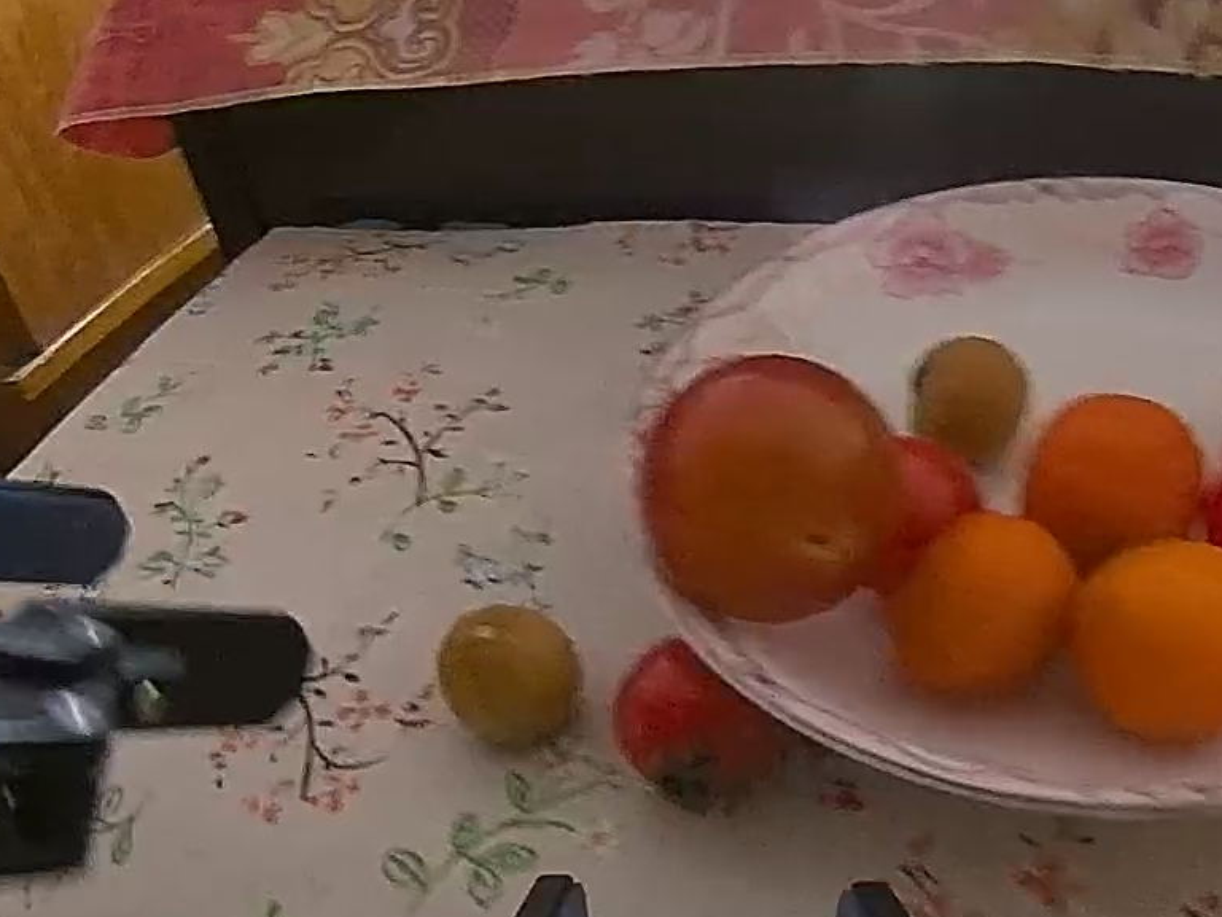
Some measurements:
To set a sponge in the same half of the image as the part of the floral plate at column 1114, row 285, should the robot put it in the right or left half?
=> right
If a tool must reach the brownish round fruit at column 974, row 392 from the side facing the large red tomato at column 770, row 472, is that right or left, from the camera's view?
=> left
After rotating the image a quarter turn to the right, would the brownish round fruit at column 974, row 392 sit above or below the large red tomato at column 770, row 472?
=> below
